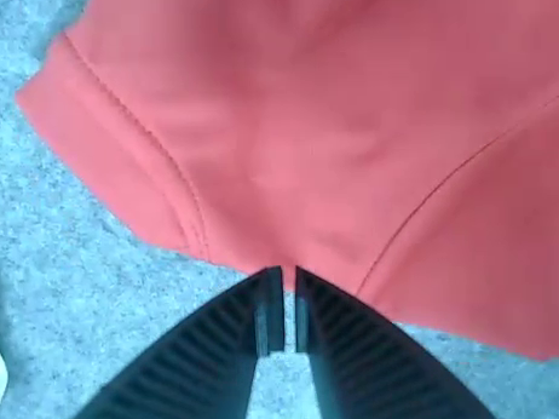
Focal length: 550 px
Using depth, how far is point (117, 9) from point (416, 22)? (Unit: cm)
It's about 9.3 cm.

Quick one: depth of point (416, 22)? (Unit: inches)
6.6 in from the camera.

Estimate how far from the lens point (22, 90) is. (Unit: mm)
I'd say 184 mm.

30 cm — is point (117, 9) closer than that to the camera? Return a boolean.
True

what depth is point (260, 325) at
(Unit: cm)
It's 11.9 cm away.

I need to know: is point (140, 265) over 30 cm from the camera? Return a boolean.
False

